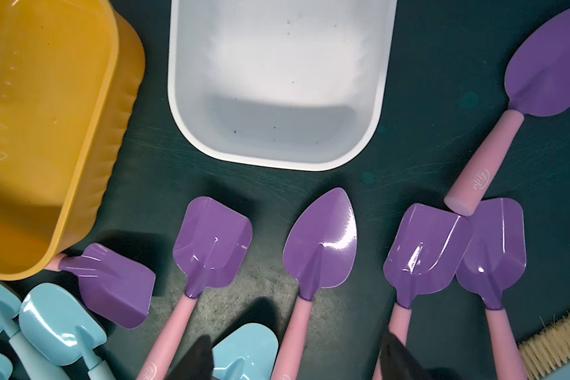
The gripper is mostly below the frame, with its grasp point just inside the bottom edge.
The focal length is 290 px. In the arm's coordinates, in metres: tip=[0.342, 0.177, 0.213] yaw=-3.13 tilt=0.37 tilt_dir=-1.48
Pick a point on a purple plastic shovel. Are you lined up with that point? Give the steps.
Purple plastic shovel: pixel (554, 64)
Spot straight below the gripper: (298, 230)
Gap right in the image ≈ 0.236 m
Gap up in the image ≈ 0.149 m
Image right, in the arm's axes = (cos(yaw), sin(yaw)) = (cos(-3.13), sin(-3.13)) = (-1.000, -0.012)
Image up, in the arm's axes = (-sin(yaw), cos(yaw)) = (0.012, -1.000)
Move = gap right × image right + gap up × image up = 0.236 × (-1.000, -0.012) + 0.149 × (0.012, -1.000) = (-0.234, -0.152) m
Goal = tip + move = (0.342, 0.177) + (-0.234, -0.152) = (0.108, 0.025) m
Length of the move = √((-0.234)² + (-0.152)²) = 0.279 m
Lined up (within 0.02 m)? 0.279 ≥ 0.02, so no
